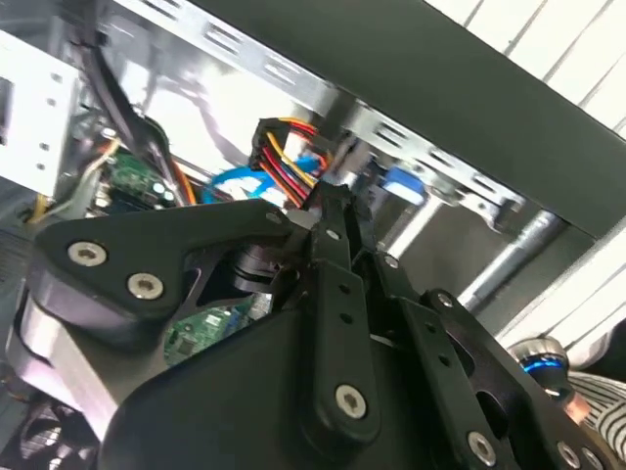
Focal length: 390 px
[request] depth from camera for pixel column 512, row 36
(in inches)
[reply] 11.3 inches.
[request] Which one is more distant from the lens: pixel column 512, row 21 or pixel column 383, row 333?
[reply] Pixel column 512, row 21.
[request] Which one is more in the foreground, pixel column 164, row 234 or pixel column 238, row 148?
[reply] Pixel column 164, row 234.
[request] Need depth of pixel column 441, row 400 from the camera. (in inches)
[reply] 2.9 inches.
